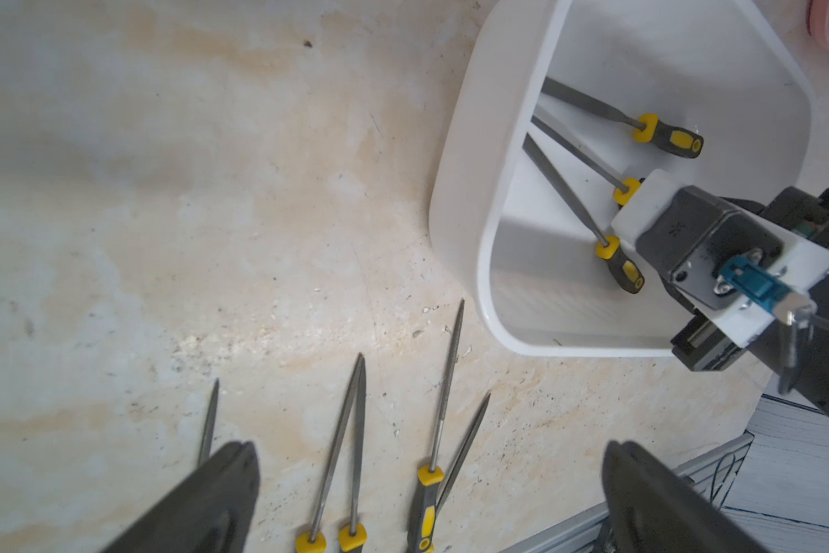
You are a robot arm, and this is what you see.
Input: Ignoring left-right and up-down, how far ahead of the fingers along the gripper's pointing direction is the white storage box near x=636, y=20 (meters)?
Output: About 0.15 m
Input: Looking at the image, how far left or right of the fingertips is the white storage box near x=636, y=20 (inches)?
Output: Right: 4 in
